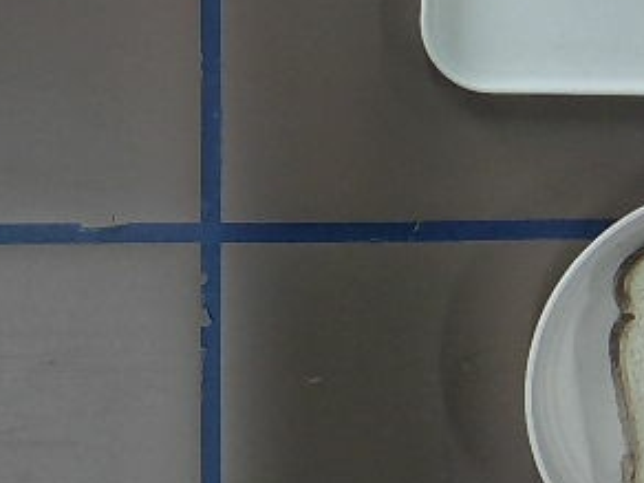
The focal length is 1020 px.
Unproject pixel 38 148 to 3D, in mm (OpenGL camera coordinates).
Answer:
(-137, 45, -483)

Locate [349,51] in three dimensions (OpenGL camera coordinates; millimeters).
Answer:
(13, 91, -494)

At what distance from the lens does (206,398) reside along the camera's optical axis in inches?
19.86

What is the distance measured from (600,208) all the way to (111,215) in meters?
0.239

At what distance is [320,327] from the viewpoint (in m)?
0.507

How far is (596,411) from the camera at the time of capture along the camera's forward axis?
51.8 centimetres

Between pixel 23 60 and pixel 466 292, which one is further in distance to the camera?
pixel 466 292

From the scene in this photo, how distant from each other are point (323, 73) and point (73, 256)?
15.0 cm

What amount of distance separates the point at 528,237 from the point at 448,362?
0.239ft

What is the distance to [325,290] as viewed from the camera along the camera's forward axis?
0.505 meters

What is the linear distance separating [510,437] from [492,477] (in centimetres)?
2.2

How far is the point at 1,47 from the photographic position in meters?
0.476

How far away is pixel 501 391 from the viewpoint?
0.520 m

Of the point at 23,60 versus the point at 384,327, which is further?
the point at 384,327

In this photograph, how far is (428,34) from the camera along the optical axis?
0.483m

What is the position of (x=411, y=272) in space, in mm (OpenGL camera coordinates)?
(43, -15, -509)

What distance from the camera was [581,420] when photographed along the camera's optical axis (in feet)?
1.696

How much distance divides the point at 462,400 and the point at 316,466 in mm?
79

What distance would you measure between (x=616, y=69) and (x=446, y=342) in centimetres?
15.5

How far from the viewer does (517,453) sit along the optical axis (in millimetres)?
524
